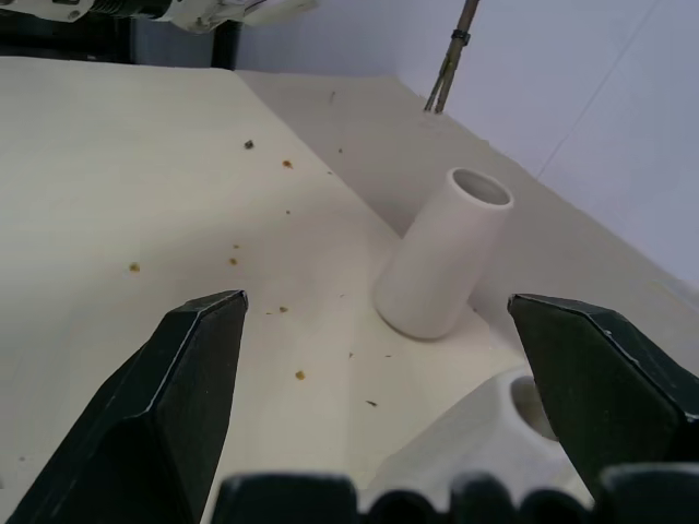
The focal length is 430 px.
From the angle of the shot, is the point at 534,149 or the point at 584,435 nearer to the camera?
the point at 584,435

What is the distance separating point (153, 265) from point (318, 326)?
14.2cm

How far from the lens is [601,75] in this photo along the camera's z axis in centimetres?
65.3

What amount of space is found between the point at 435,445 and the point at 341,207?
1.095 ft

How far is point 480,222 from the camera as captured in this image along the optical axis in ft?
1.024

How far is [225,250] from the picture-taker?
1.270 feet

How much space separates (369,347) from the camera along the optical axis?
14.09 inches

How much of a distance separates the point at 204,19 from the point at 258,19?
32mm

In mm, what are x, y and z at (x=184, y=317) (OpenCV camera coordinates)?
(-28, 10, 76)

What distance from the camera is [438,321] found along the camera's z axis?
0.367 metres

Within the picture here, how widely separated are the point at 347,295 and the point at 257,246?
0.097 meters

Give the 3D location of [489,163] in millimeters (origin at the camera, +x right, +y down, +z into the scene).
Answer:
(254, -170, 763)

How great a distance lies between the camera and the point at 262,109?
632 mm

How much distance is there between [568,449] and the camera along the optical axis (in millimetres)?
82

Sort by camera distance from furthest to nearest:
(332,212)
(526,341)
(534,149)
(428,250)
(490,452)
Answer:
(534,149) → (332,212) → (428,250) → (490,452) → (526,341)

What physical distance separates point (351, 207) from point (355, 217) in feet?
0.059

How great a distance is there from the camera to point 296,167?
0.536m

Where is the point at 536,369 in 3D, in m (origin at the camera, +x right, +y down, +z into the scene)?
(0.042, 0.024, 0.094)

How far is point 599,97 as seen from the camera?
0.660m

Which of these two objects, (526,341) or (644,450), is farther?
(526,341)

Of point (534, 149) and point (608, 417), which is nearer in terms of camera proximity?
point (608, 417)

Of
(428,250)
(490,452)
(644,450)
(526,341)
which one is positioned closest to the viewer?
(644,450)

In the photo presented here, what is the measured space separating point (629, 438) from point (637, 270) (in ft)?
2.225
